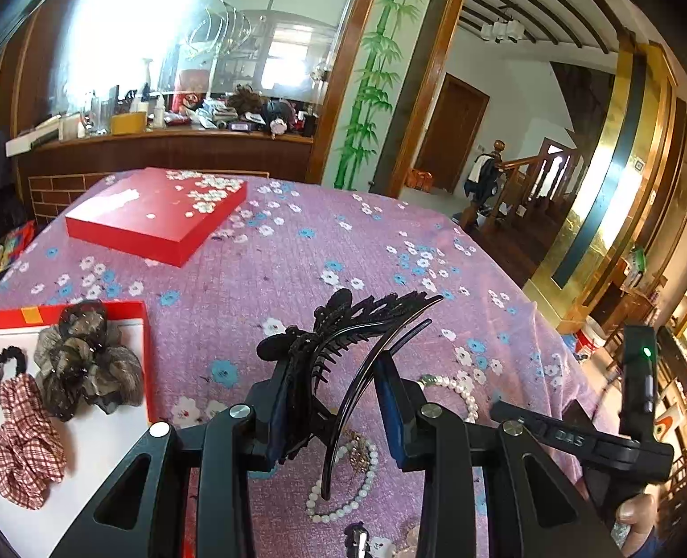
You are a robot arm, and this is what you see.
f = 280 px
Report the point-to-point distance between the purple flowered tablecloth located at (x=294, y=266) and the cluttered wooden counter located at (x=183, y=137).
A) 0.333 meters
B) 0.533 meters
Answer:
B) 0.533 meters
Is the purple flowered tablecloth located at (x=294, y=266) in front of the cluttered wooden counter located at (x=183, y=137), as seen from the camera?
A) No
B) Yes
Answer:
B) Yes
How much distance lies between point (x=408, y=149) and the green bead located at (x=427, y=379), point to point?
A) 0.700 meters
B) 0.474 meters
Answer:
A) 0.700 meters
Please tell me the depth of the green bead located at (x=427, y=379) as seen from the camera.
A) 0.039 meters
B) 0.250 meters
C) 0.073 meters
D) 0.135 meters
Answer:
B) 0.250 meters
